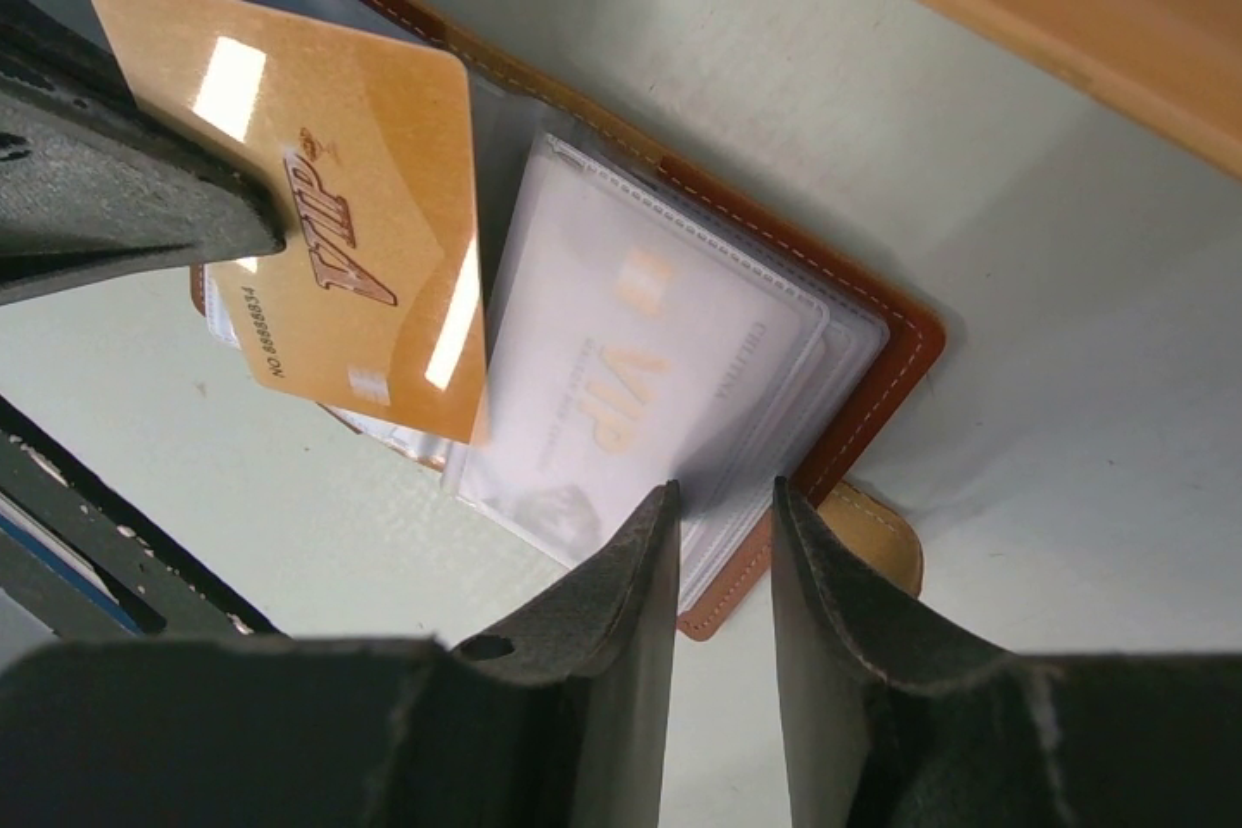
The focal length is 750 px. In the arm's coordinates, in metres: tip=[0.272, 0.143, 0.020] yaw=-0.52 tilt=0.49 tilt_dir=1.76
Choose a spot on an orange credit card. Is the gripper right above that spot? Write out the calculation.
Orange credit card: pixel (326, 104)
Spot straight below the gripper: (724, 498)
Offset right in the picture: about -0.056 m
Offset up in the picture: about 0.074 m
Picture right, in the arm's axes = (cos(yaw), sin(yaw)) = (cos(-0.52), sin(-0.52)) = (0.868, -0.497)
Picture up, in the arm's axes = (-sin(yaw), cos(yaw)) = (0.497, 0.868)
Move = offset right * picture right + offset up * picture up = -0.056 * (0.868, -0.497) + 0.074 * (0.497, 0.868) = (-0.012, 0.092) m
New position = tip + move = (0.272, 0.143) + (-0.012, 0.092) = (0.260, 0.235) m
Distance to move = sqrt((-0.012)^2 + 0.092^2) = 0.093 m
Lined up (within 0.02 m)? 0.093 >= 0.02, so no
